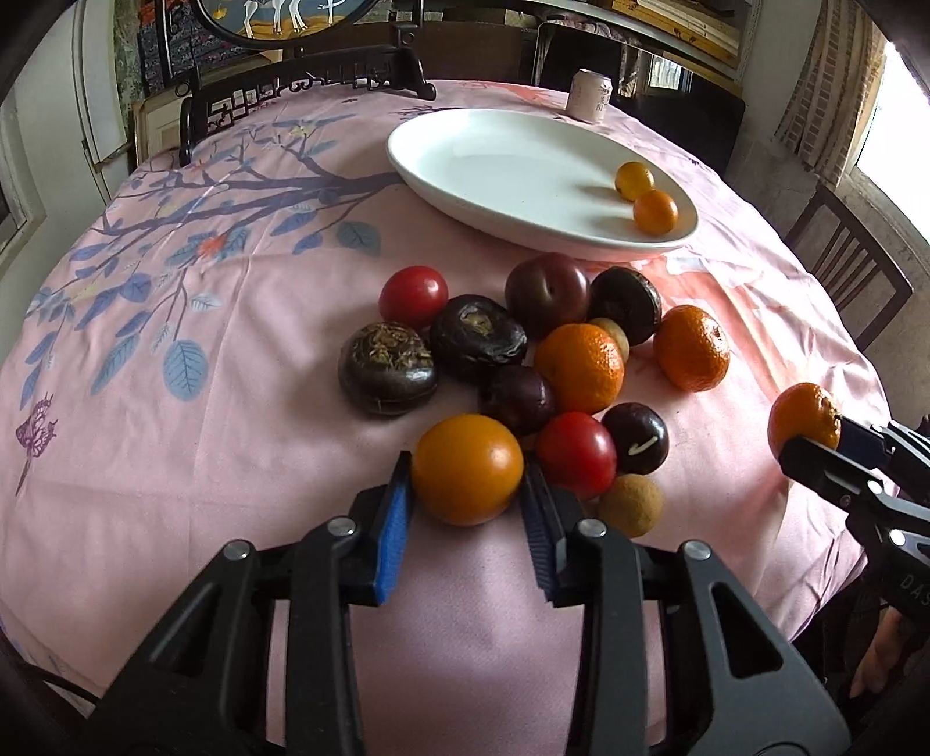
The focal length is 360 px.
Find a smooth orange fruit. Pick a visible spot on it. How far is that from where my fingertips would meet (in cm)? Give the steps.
Where the fingertips would meet: pixel (464, 462), depth ≈ 13.1 cm
Smooth orange fruit: pixel (467, 469), depth ≈ 9.9 cm
Forward = object depth - fingertip depth = 9.9 - 13.1 = -3.2 cm
Right of the fingertips ≈ 0.1 cm
Down from the fingertips ≈ -0.6 cm
Straight-line distance = sqrt(forward^2 + right^2 + down^2) = sqrt((-3.2)^2 + 0.1^2 + (-0.6)^2) = 3.3 cm
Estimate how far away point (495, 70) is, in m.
0.892
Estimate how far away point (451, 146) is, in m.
0.278
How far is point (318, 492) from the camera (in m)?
0.119
